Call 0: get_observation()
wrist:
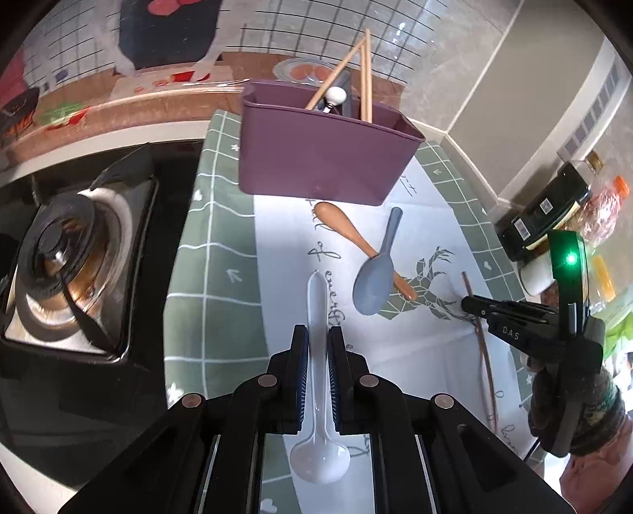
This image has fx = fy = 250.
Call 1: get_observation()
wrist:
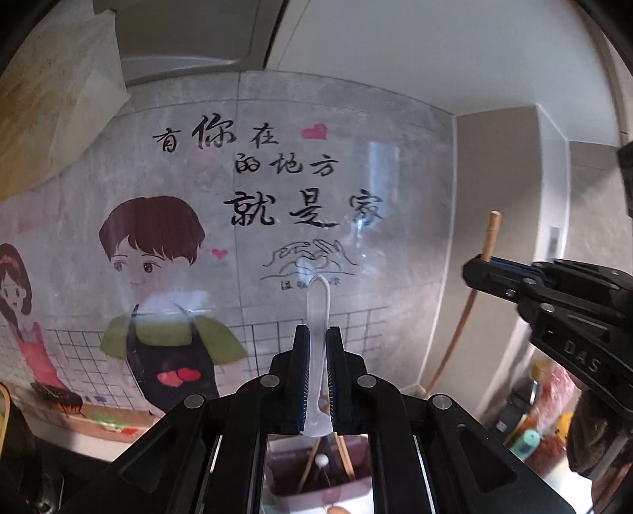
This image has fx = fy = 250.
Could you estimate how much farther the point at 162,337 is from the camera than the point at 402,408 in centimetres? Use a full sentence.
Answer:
Compared with the point at 402,408, the point at 162,337 is farther from the lens by 25.5 cm.
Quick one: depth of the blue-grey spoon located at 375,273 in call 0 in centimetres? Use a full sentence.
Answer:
Along the camera's viewing axis, the blue-grey spoon located at 375,273 in call 0 is 22.3 cm out.
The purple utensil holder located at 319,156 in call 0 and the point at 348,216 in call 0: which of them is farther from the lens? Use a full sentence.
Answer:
As for the purple utensil holder located at 319,156 in call 0 and the point at 348,216 in call 0, the farther away is the point at 348,216 in call 0.
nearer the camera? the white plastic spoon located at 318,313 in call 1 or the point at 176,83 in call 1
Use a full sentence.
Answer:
Between the white plastic spoon located at 318,313 in call 1 and the point at 176,83 in call 1, the lens is nearest to the white plastic spoon located at 318,313 in call 1.
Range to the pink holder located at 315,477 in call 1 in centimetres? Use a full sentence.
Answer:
The distance from the camera to the pink holder located at 315,477 in call 1 is 28.5 cm.
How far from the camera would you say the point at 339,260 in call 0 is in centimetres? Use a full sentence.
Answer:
The depth of the point at 339,260 in call 0 is 24.0 cm.
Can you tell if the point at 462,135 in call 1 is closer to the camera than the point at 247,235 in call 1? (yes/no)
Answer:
no
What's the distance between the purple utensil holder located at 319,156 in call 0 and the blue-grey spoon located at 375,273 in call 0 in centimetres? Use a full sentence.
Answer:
Measured in 3D, the distance from the purple utensil holder located at 319,156 in call 0 to the blue-grey spoon located at 375,273 in call 0 is 12.4 cm.
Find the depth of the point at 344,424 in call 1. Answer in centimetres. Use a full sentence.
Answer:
The camera is separated from the point at 344,424 in call 1 by 6.6 cm.
